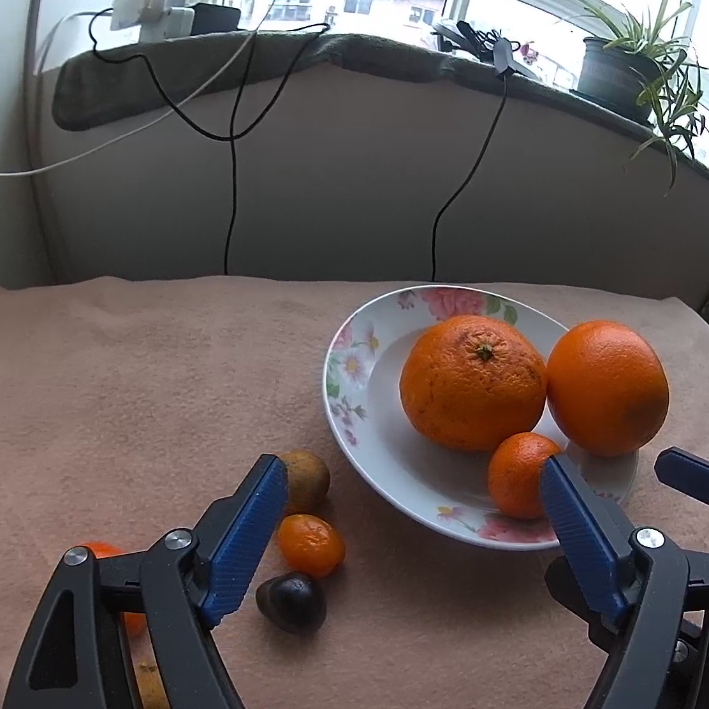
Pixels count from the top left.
Query: Would moving the potted plant a bit to the right, as the camera sees it, bring it sideways closer to the tangerine at (472, 377)?
Result: no
Query: Using the usual image convention with the origin at the top-left corner, which has a smaller row index: the tangerine at (472, 377) or the potted plant?
Result: the potted plant
Query: Imagine a barrier running down the left edge of the frame. Which would be nearer to it sideways, the tangerine at (472, 377) or the potted plant?
Result: the tangerine
Query: Scanning upward from the bottom edge of the image, which of the tangerine at (472, 377) or the potted plant do you hit first?
Result: the tangerine
